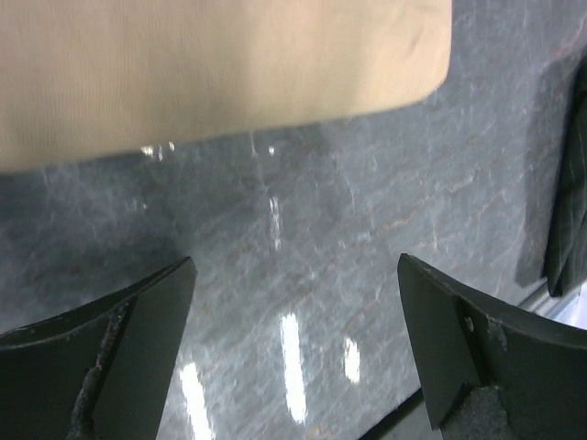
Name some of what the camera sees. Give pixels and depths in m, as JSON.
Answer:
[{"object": "tan t-shirt", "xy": [220, 73], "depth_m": 0.100}]

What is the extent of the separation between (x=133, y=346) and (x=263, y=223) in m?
0.087

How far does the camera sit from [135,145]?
10.2 cm

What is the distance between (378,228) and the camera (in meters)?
0.226

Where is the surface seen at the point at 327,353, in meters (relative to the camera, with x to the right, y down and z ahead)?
(0.018, 0.083, 0.225)

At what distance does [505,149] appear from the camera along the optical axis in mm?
313

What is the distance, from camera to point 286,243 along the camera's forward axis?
0.183 m

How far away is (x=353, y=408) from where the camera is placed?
10.18 inches

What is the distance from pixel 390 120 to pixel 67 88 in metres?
0.170

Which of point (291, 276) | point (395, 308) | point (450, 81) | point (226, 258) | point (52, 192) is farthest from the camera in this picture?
point (395, 308)

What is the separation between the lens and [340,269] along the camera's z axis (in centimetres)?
21.3

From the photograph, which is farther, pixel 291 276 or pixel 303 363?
pixel 303 363

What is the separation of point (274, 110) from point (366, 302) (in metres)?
0.156

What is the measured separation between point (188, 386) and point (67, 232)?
9.0 centimetres

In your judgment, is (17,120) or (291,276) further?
(291,276)

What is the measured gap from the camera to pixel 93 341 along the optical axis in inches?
3.04

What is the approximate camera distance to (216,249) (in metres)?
0.160

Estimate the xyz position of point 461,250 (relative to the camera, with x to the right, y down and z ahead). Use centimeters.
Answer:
(13.9, 2.5, 30.5)
